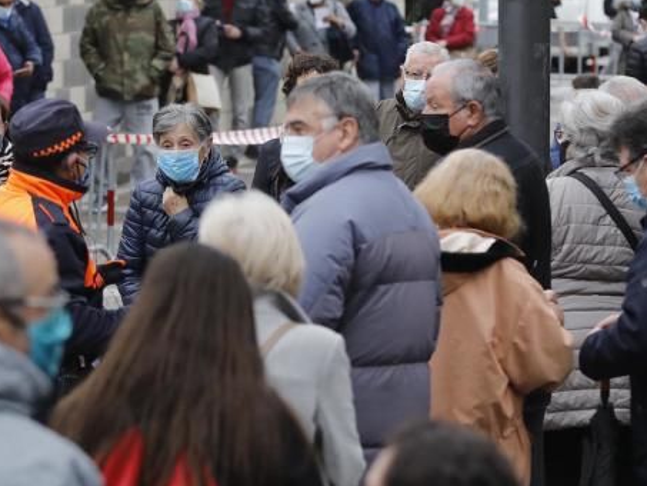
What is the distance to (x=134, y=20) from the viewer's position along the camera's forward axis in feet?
99.3

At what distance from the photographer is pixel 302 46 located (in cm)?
3792

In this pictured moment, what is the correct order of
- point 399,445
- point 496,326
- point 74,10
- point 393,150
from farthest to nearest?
1. point 74,10
2. point 393,150
3. point 496,326
4. point 399,445

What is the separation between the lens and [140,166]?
30.4 m

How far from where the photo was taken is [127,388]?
7094 millimetres

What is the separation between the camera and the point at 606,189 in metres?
12.2

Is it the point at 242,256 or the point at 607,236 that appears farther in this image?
the point at 607,236

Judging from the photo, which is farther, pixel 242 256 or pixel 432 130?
pixel 432 130

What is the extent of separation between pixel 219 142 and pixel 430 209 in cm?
1933

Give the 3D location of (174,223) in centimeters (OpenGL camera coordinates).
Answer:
(-55, 7, -1453)

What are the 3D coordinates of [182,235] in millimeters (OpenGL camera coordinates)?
(-522, 29, -14478)

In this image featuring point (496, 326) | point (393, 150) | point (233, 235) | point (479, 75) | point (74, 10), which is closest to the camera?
point (233, 235)

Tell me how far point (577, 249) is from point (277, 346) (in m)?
4.01

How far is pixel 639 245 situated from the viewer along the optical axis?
10999mm

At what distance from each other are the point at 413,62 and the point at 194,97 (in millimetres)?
17391

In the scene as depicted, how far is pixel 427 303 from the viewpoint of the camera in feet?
32.3

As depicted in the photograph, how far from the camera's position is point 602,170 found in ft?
40.5

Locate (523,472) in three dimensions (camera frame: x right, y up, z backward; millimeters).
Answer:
(550, -630, -10833)

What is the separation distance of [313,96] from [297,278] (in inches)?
87.5

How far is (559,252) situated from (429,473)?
6265mm

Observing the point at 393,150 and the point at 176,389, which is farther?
the point at 393,150

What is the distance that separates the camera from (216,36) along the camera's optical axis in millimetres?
33615

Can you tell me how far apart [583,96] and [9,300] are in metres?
6.70
